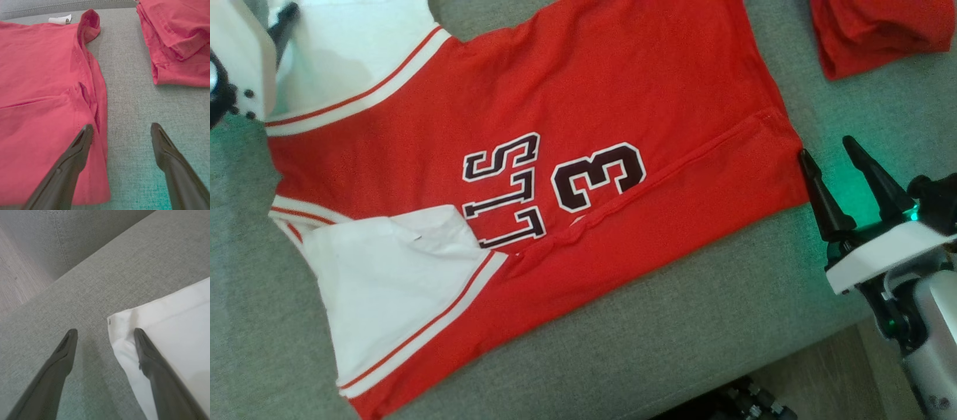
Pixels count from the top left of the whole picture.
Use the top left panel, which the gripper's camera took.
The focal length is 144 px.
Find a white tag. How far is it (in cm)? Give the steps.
Pixel: (60, 20)
Opposite edges: (48, 22), (71, 18)
Span in the image = √((71 - 48)² + (22 - 18)²) = 23 px
Physical span ≈ 3.6 cm
Depth = focal length · physical span / span in the image = 144 · 3.6 / 23 = 22.5 cm
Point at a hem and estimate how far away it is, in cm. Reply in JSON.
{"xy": [201, 81], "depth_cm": 14.3}
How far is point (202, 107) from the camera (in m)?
0.135
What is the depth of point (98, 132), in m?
0.118
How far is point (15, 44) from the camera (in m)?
0.183
